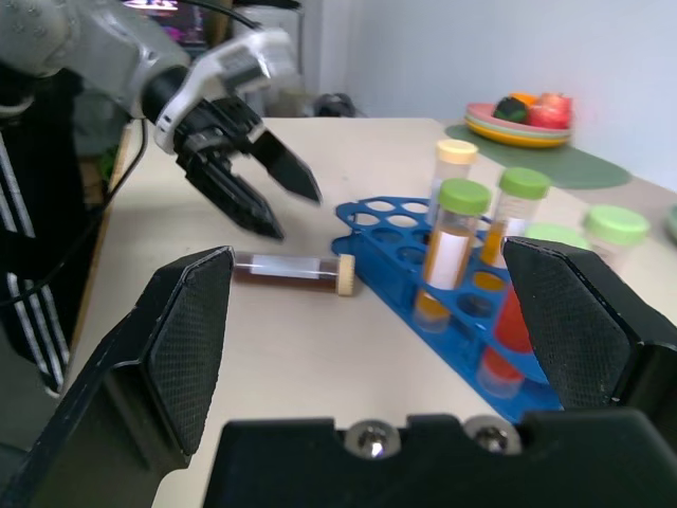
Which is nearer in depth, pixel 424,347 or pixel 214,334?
pixel 214,334
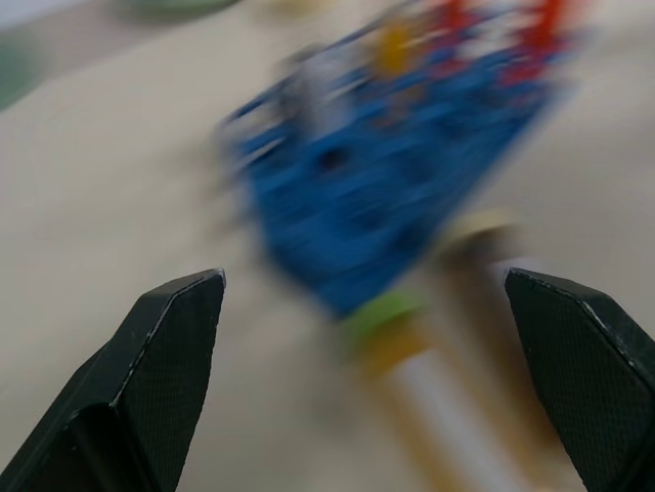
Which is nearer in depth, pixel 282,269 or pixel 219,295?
pixel 219,295
